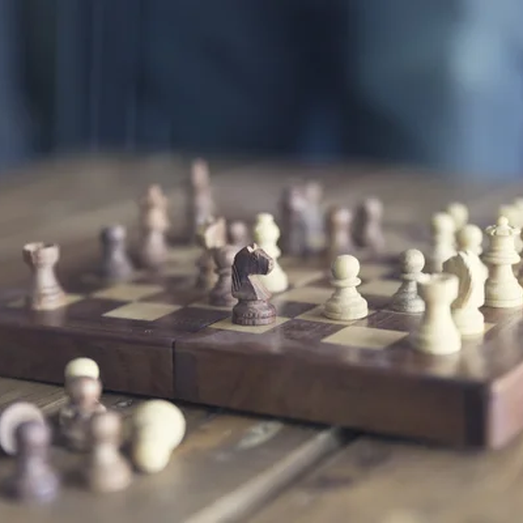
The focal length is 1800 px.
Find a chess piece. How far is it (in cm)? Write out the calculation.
Pixel: (502, 267)
Opposite edges: (501, 216), (504, 307)
Size in pixels = sqrt((504 - 501)^2 + (307 - 216)^2) = 91 px
Actual size ≈ 5.1 cm
Depth = focal length * actual size / size in pixels = 1800 * 5.1 / 91 = 100.9 cm
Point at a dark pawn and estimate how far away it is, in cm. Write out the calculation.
Pixel: (33, 466)
Opposite edges: (33, 421), (33, 502)
Size in pixels = 502 - 421 = 81 px
Actual size ≈ 3.7 cm
Depth = focal length * actual size / size in pixels = 1800 * 3.7 / 81 = 82.2 cm
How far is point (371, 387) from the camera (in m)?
0.886
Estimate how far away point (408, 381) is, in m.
0.875
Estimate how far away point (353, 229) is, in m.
1.253
